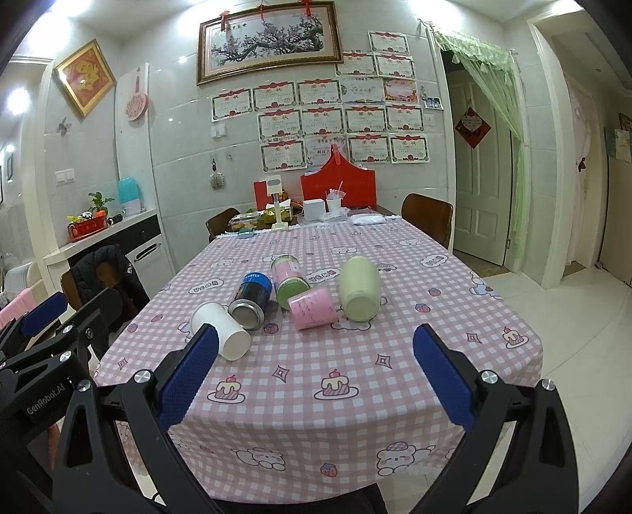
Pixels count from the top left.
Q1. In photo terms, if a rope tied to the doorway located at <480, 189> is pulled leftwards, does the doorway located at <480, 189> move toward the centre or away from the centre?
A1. toward the centre

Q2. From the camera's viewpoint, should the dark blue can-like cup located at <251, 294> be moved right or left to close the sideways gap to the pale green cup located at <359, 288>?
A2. right

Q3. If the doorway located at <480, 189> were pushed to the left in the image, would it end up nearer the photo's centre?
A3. yes

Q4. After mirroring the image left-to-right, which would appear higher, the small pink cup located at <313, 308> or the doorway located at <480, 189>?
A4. the doorway

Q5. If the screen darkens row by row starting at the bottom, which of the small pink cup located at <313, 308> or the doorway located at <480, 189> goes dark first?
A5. the small pink cup

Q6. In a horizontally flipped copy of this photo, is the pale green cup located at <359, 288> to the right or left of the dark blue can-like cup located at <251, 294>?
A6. left

